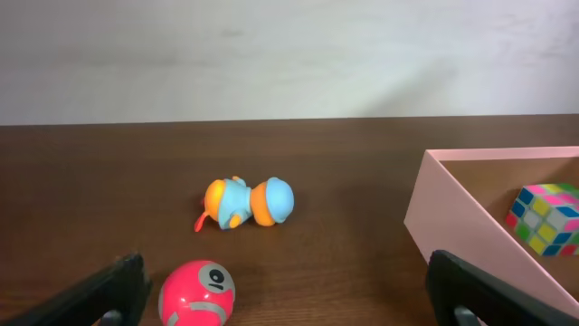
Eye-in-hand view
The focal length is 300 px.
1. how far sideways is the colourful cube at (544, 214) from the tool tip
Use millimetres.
Right: 273mm
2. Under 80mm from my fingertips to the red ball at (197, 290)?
No
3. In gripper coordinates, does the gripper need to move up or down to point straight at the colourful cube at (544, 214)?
Down
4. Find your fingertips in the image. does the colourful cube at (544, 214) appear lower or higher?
Higher
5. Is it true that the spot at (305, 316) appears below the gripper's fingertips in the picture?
Yes
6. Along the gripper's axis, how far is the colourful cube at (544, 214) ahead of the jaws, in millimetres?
186mm
